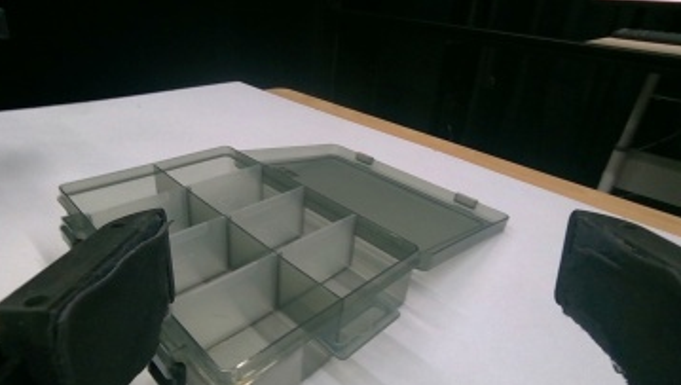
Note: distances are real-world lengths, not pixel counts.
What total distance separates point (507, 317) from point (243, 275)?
0.539 feet

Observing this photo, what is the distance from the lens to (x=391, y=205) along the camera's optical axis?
0.355 m

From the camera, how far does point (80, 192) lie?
0.884ft

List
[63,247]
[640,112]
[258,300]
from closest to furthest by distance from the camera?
[258,300] → [63,247] → [640,112]

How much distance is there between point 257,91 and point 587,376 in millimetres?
583

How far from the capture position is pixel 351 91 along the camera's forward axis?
1.598 meters

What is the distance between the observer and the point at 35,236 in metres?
0.279

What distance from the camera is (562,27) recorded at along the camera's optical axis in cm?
176.1

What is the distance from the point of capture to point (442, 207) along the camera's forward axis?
36.1cm

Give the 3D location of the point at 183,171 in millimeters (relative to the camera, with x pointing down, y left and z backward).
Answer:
(-16, 124, -321)

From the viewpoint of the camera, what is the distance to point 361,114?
67.5cm

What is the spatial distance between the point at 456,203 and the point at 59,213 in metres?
0.322

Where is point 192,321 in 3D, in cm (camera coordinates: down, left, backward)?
(6.1, 7.0, -19.3)

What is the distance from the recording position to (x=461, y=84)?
1632 millimetres

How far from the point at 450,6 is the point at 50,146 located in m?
1.409

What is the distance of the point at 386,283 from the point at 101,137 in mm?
383

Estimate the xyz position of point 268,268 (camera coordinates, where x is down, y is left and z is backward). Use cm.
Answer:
(4.0, 3.8, -21.8)

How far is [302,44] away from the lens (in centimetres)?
141.5

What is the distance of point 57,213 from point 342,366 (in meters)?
0.248

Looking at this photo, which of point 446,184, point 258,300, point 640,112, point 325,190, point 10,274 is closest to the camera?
point 258,300

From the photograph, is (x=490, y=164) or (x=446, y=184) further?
(x=490, y=164)

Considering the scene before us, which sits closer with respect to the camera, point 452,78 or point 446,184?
point 446,184

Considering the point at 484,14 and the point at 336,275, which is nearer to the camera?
the point at 336,275
